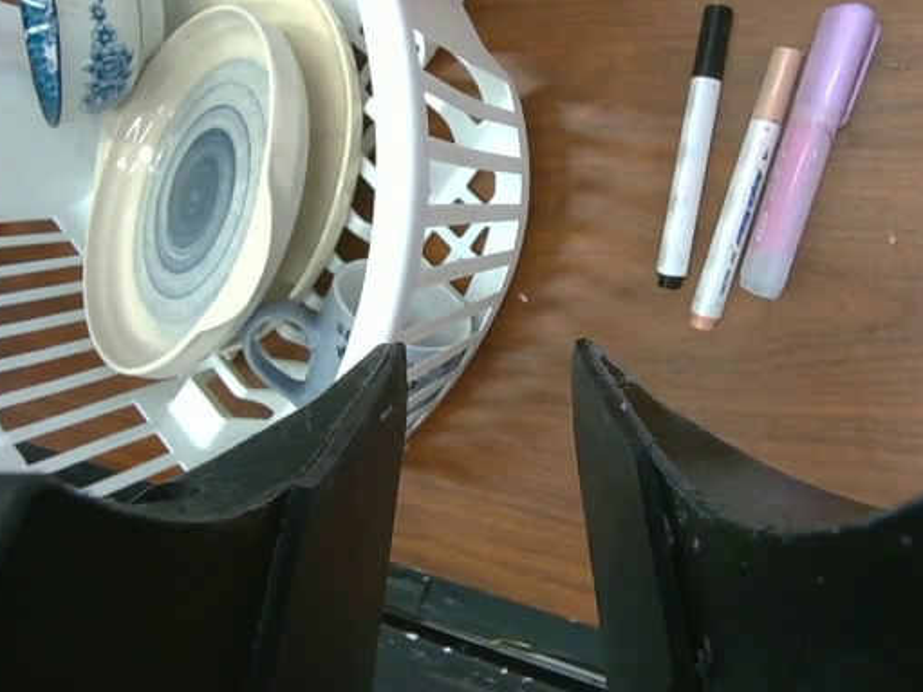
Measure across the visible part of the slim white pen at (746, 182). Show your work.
Real size ≈ 12.1 cm
Edge pixels: (700, 329), (790, 49)
Size in pixels = √((790 - 700)² + (329 - 49)²) = 294 px
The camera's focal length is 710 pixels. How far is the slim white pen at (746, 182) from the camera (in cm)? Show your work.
Depth = focal length · real size / size in pixels = 710 · 12.1 / 294 = 29.2 cm
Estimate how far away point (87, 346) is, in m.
0.400
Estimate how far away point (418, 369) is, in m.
0.278
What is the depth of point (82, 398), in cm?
38.8
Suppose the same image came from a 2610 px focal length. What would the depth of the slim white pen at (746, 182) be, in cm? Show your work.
Depth = focal length · real size / size in pixels = 2610 · 12.1 / 294 = 107.4 cm
